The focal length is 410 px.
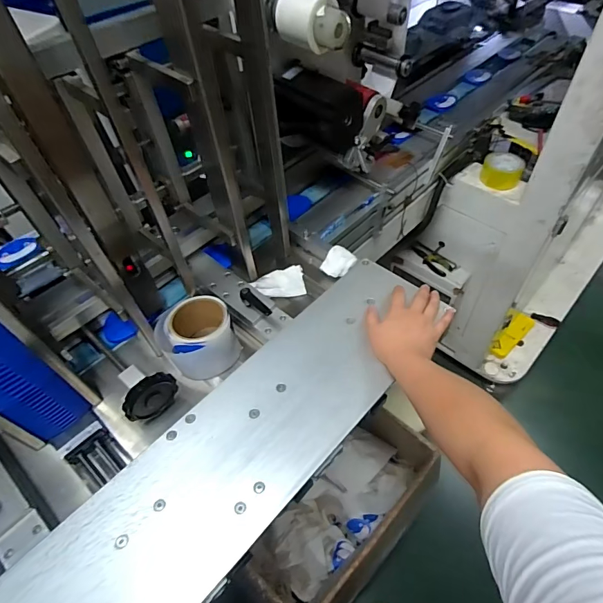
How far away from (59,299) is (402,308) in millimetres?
523

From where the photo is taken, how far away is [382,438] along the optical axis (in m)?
1.228

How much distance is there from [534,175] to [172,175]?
30.41 inches

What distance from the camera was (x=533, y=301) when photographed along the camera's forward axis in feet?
5.265

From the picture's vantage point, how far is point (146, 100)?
597 millimetres

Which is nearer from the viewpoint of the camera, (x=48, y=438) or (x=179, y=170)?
(x=48, y=438)

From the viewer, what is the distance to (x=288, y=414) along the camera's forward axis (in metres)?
0.530

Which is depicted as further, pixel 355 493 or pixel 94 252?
pixel 355 493

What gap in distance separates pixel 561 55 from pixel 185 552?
158.9 cm

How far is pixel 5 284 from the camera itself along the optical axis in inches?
22.95

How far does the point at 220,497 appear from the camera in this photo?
1.535 ft

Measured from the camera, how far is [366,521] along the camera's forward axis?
105.3 centimetres

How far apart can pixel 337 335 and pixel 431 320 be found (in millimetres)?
139

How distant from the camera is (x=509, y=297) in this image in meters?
1.156

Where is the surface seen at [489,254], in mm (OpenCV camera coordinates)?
(531, -129, 1118)

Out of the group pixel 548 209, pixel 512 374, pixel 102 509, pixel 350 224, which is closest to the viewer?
pixel 102 509

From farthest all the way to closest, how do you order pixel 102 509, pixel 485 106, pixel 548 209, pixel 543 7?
pixel 543 7
pixel 485 106
pixel 548 209
pixel 102 509

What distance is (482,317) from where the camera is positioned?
1.257 metres

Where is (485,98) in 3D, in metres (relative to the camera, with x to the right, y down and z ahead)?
(0.494, -0.537, 1.094)

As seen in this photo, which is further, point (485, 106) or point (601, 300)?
point (601, 300)

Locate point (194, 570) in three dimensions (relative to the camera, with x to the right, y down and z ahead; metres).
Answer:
(-0.112, 0.287, 0.422)

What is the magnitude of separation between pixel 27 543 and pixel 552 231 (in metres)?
1.156

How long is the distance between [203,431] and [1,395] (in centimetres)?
22.9
